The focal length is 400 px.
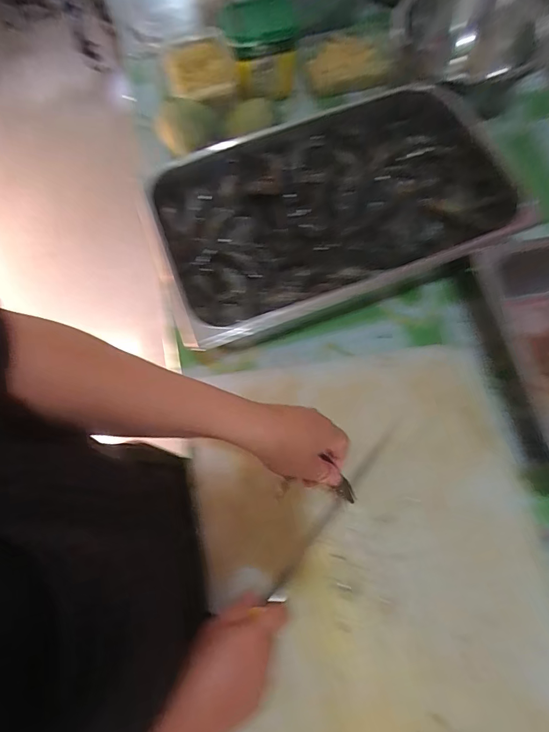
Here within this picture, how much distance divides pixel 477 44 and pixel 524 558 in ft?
2.792

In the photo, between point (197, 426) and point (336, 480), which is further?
point (336, 480)

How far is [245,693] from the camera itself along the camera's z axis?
35.3 cm

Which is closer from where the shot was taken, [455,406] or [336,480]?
[336,480]

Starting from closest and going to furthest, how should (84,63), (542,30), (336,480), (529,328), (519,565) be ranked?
1. (336,480)
2. (519,565)
3. (529,328)
4. (542,30)
5. (84,63)

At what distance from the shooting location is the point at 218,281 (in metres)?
0.569

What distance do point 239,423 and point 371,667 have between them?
1.092ft

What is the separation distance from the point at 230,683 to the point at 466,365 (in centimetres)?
47.5

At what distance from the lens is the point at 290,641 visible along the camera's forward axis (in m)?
0.443

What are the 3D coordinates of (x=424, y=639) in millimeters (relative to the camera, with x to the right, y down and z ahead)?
(170, 312, 448)

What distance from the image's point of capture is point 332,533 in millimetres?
491

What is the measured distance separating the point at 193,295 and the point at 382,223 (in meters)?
0.295

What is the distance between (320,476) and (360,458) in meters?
0.136

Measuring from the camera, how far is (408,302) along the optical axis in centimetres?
61.9

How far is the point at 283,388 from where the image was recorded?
552 millimetres

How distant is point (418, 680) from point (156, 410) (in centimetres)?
41.8

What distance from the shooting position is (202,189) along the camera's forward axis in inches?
24.11

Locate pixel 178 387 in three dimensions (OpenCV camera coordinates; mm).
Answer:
(-86, 19, 351)

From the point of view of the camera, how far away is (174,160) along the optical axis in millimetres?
626

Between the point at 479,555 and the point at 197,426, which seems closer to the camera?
the point at 197,426

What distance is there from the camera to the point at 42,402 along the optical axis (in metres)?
0.320

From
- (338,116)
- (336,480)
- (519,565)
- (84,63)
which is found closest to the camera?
(336,480)

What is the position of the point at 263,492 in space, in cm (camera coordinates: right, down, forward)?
(-1.5, 16.6, 51.3)
